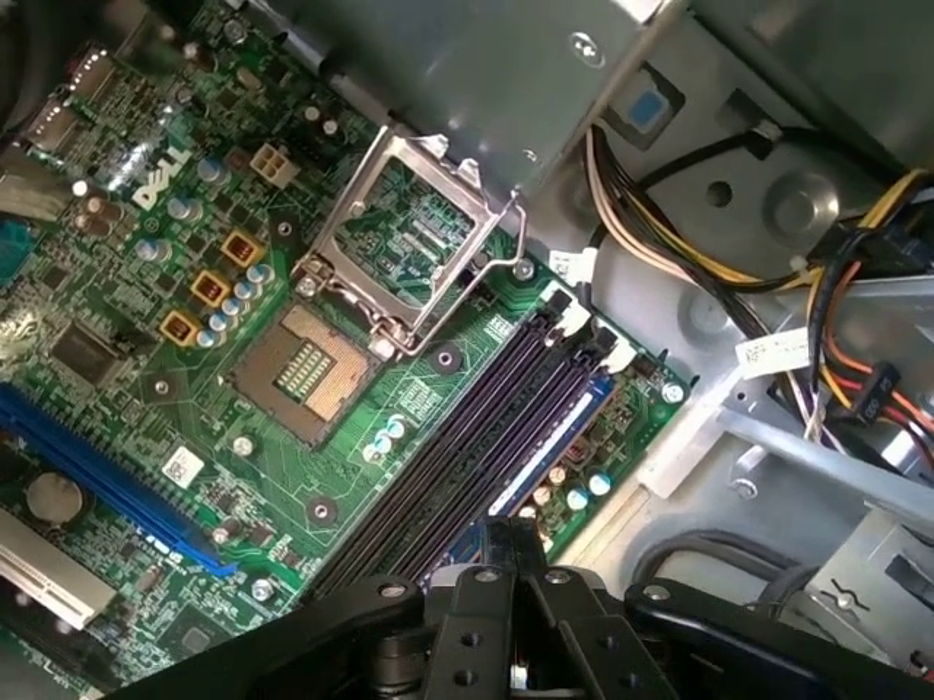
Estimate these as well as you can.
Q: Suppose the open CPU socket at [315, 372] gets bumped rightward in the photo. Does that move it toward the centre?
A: yes
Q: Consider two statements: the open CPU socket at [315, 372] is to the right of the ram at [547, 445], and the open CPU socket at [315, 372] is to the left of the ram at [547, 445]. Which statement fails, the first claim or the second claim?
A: the first claim
